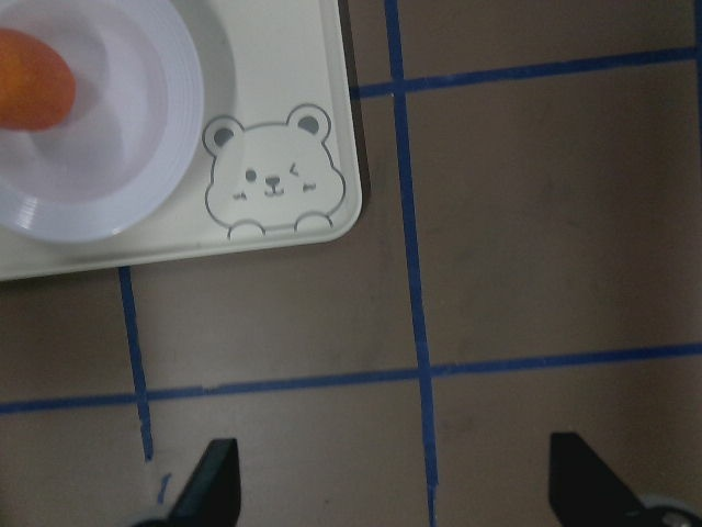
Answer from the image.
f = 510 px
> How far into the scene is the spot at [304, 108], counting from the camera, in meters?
0.405 m
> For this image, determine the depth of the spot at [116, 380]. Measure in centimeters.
43.7 cm
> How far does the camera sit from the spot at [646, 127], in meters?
0.397 m
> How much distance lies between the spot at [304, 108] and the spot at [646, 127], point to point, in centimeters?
26.8 cm
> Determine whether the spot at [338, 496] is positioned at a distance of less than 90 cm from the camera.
Yes
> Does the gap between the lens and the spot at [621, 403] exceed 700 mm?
No
